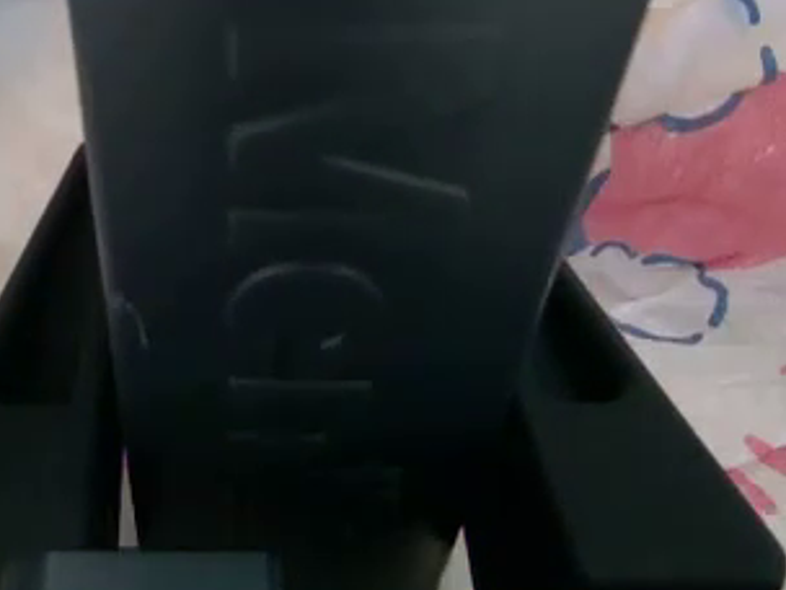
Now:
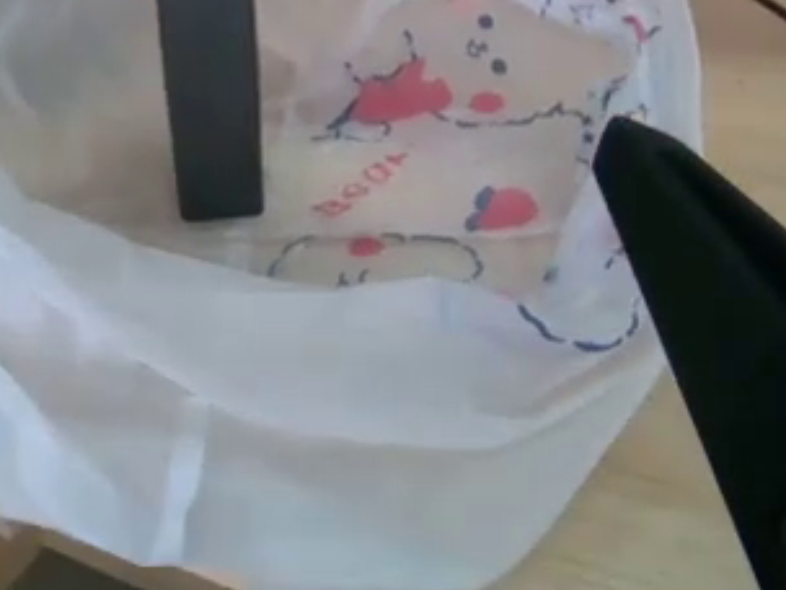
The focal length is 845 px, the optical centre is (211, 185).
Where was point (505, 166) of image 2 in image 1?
out of view
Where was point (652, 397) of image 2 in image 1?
out of view
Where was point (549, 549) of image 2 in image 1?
out of view
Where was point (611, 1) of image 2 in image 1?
out of view
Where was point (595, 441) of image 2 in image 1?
out of view
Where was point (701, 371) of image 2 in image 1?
on the gripper
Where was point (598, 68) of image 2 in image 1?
out of view
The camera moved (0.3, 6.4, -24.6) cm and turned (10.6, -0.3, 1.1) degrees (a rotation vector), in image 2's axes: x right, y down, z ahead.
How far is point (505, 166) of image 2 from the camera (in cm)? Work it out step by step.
Same point in image 1: out of view, so can't triangulate
Depth ≈ 33.6 cm
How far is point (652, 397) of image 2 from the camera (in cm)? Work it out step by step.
Same point in image 1: out of view, so can't triangulate
Depth ≈ 23.3 cm
